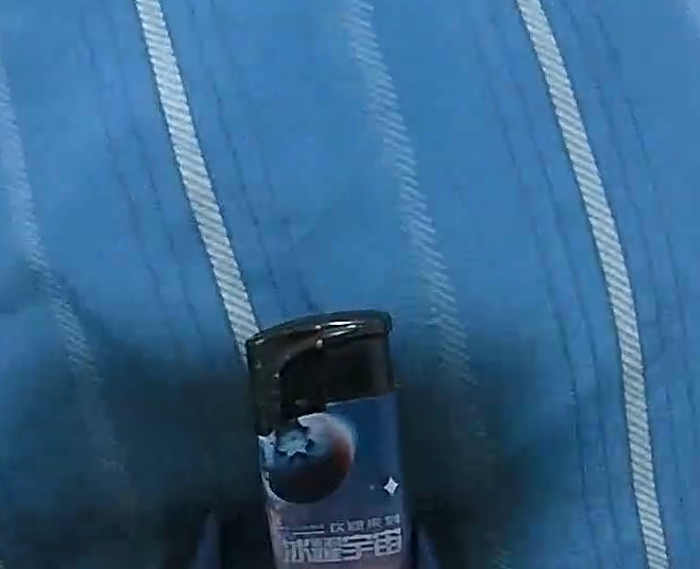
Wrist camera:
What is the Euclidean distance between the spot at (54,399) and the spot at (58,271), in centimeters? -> roughly 2.5 cm
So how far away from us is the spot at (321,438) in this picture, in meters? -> roughly 0.094 m
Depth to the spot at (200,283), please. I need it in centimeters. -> roughly 11.4 cm
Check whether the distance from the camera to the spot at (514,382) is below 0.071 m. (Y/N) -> N
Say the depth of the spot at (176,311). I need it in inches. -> roughly 4.5 in
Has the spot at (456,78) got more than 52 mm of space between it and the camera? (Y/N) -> Y
